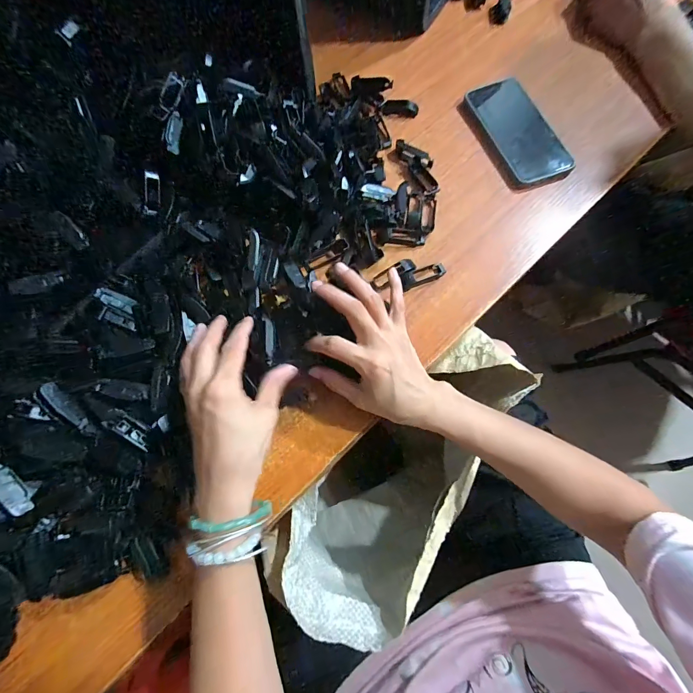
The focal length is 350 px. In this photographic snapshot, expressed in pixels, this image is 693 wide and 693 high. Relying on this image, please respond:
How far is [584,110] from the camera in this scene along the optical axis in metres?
0.478

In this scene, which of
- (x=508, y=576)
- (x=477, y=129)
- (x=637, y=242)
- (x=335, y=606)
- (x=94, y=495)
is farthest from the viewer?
(x=637, y=242)

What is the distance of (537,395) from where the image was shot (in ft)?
3.596

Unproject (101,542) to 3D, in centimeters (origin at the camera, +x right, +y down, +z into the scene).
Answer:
(-21.2, 17.0, 30.6)

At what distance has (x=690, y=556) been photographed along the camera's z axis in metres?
0.240

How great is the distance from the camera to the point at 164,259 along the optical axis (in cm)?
38.9

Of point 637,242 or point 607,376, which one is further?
point 607,376

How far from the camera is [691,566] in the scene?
236 millimetres

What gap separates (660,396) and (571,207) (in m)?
0.616

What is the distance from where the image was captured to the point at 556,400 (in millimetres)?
1045

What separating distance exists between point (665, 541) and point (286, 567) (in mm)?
328

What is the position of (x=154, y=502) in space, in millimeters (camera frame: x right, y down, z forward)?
(-171, 140, 315)

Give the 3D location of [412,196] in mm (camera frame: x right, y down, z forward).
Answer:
(81, -184, 433)

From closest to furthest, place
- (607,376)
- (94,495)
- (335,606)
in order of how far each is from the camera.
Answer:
(94,495) → (335,606) → (607,376)

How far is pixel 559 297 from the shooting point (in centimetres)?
88.5

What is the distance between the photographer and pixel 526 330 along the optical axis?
1.015 m

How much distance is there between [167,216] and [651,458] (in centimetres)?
116.6

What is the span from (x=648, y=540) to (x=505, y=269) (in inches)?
10.61

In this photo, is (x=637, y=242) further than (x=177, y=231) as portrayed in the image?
Yes

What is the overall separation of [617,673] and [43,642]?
0.486 metres

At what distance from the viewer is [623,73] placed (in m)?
0.494

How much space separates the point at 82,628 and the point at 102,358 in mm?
234
